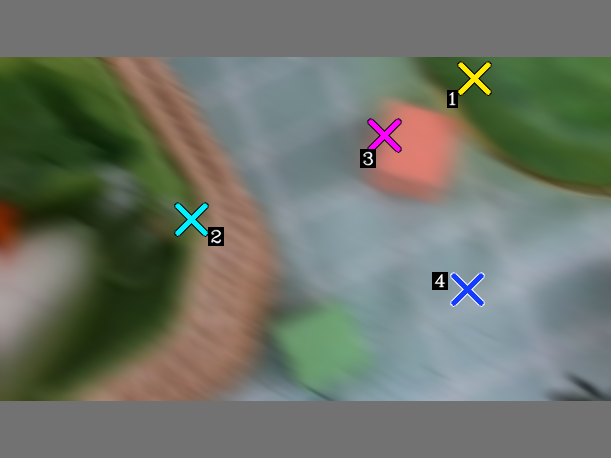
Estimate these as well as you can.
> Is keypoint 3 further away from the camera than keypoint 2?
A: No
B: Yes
B
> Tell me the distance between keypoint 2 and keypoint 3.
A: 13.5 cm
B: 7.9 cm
A
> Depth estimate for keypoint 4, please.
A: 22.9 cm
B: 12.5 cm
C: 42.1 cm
C
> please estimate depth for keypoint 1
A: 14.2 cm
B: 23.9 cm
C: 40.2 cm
C
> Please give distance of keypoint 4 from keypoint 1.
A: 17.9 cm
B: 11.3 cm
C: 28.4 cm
B
